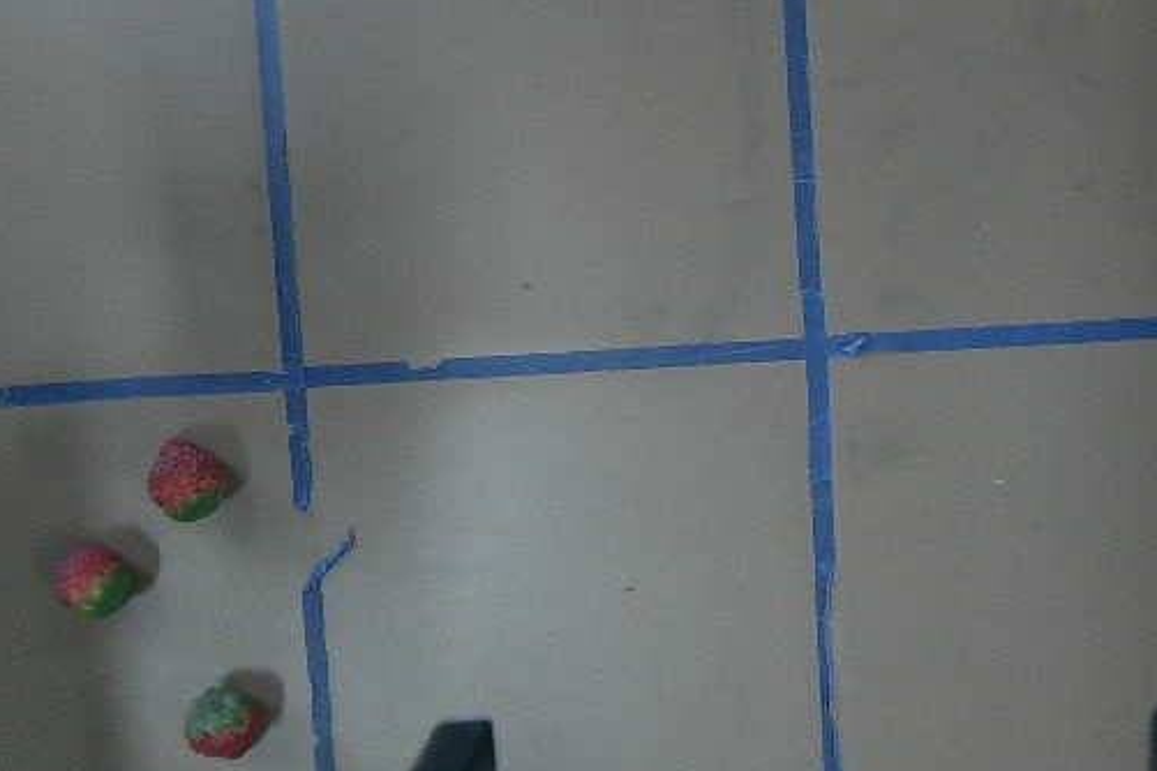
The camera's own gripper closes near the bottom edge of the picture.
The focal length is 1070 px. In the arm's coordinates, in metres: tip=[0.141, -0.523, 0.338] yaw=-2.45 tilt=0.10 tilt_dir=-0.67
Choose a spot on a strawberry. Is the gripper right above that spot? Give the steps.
Strawberry: at (190, 478)
Going straight down, the gripper lands at: (786, 476)
Gap right in the picture ≈ -0.273 m
Gap up in the picture ≈ 0.006 m
Picture right, in the arm's axes = (cos(yaw), sin(yaw)) = (cos(-2.45), sin(-2.45)) = (-0.770, -0.638)
Picture up, in the arm's axes = (-sin(yaw), cos(yaw)) = (0.638, -0.770)
Move = gap right × picture right + gap up × picture up = -0.273 × (-0.770, -0.638) + 0.006 × (0.638, -0.770) = (0.214, 0.170) m
Goal = tip + move = (0.141, -0.523) + (0.214, 0.170) = (0.355, -0.353) m
Distance to move = √(0.214² + 0.170²) = 0.273 m
Lined up (within 0.02 m)? 0.273 ≥ 0.02, so no
